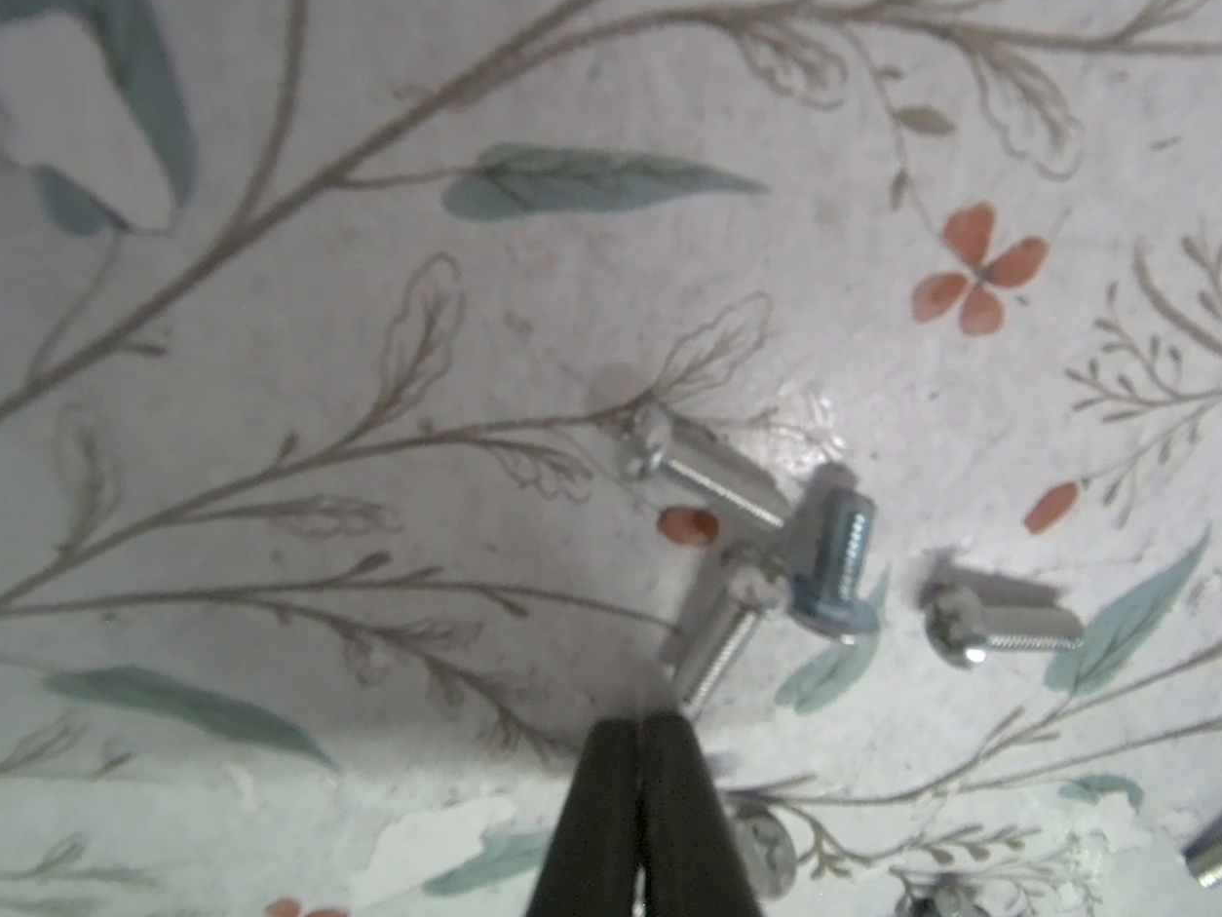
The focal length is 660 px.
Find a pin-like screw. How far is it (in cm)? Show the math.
Location: (674, 449)
Opposite edges: (622, 430), (791, 514)
Apparent span = √((791 - 622)² + (514 - 430)²) = 189 px
True span ≈ 2.2 cm
Distance = focal length · true span / apparent span = 660 · 2.2 / 189 = 7.7 cm
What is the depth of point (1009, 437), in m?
0.080
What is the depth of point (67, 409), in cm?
6.3
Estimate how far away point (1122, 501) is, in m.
0.087
